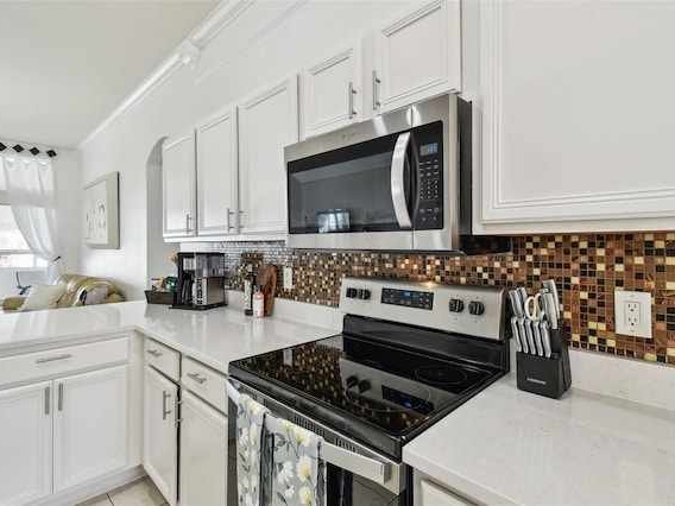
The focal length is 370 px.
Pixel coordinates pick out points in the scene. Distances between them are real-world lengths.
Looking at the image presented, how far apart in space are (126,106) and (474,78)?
12.6 ft

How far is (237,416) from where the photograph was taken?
120 cm

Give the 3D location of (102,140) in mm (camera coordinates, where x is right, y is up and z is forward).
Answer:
(-2827, 1357, 4563)

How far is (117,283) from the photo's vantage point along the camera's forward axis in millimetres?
4157

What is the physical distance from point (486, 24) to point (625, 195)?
1.79 ft

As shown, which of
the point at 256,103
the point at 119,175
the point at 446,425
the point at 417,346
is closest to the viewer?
the point at 446,425

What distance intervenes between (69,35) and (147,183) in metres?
1.21

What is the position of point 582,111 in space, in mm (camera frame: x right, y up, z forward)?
(533, 308, 772)

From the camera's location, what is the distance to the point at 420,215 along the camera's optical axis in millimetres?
1017

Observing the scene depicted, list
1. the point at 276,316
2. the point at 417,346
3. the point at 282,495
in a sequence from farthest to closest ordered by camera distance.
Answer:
1. the point at 276,316
2. the point at 417,346
3. the point at 282,495

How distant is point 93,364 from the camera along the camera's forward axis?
1.89 m

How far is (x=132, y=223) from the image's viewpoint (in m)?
3.77

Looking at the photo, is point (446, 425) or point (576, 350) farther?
point (576, 350)

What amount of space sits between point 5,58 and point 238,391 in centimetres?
345

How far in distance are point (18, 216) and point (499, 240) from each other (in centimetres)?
613

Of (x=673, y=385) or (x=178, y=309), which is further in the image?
(x=178, y=309)

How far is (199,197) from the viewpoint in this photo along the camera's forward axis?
221 centimetres

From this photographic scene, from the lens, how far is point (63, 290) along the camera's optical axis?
13.8ft

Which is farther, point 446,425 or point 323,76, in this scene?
point 323,76

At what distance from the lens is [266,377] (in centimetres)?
112

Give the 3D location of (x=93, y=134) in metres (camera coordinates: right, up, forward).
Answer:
(-3.06, 1.48, 4.74)

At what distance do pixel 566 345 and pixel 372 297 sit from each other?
70 cm

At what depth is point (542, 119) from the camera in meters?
0.83
